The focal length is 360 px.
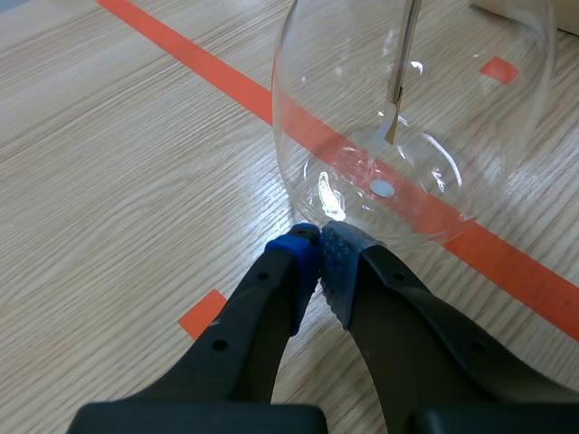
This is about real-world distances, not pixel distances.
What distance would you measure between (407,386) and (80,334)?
0.436 feet

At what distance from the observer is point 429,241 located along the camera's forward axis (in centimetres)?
15.3

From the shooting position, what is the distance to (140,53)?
264 mm

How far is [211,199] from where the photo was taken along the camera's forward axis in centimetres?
17.9

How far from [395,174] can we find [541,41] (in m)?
0.148

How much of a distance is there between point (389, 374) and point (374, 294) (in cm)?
2.0

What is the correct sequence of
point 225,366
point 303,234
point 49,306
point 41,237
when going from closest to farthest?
point 225,366
point 303,234
point 49,306
point 41,237

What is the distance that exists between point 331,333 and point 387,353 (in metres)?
0.050

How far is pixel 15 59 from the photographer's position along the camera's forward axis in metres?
0.280

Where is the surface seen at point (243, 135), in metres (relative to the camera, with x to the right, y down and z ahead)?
(-0.027, -0.051, 0.202)

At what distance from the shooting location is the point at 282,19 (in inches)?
10.56

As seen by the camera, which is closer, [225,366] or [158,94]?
[225,366]

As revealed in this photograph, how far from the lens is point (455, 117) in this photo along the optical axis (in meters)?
0.191

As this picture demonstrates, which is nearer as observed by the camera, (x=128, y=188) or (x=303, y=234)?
(x=303, y=234)

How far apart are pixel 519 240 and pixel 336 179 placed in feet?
0.275

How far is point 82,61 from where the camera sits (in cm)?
26.6

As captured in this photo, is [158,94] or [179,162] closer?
[179,162]

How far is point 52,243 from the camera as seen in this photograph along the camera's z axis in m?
0.175

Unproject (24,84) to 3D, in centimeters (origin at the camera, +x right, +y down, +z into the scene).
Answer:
(-19.6, -10.3, 25.8)

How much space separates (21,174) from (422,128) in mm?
229

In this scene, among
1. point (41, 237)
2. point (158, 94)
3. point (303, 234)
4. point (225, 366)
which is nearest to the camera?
point (225, 366)

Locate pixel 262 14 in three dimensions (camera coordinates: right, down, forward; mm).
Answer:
(-23, -164, 276)

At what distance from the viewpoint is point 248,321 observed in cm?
7.2
